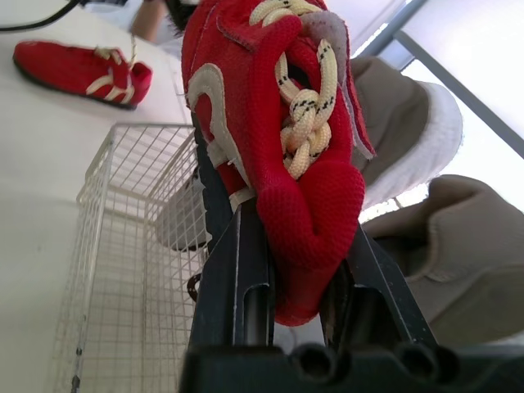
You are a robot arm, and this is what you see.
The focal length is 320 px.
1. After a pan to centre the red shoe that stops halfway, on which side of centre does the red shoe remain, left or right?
left
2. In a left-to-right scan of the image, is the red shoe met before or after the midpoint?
before
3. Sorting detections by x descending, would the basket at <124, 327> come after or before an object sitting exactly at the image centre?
after
